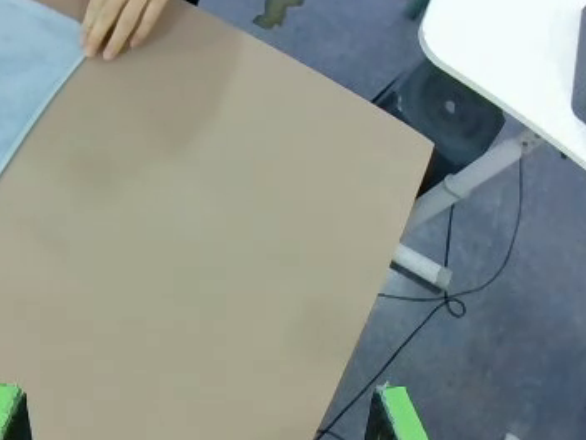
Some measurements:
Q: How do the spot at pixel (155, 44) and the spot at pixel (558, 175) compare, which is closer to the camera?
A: spot at pixel (155, 44)
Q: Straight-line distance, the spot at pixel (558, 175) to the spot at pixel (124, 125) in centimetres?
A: 179.3
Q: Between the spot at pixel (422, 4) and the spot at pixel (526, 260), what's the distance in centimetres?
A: 94.1
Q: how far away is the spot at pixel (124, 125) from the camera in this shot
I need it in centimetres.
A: 67.3
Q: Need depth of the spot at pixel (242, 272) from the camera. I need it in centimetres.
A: 66.3
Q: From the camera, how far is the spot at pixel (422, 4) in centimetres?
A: 201.1
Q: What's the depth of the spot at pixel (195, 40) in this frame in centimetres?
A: 73.6
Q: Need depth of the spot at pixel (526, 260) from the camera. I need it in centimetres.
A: 188.1
